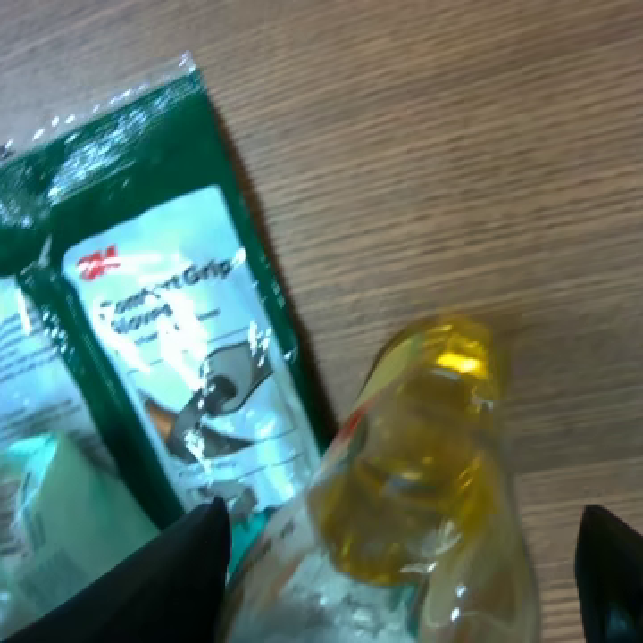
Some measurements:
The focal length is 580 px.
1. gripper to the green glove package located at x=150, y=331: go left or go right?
Going by the photo, left.
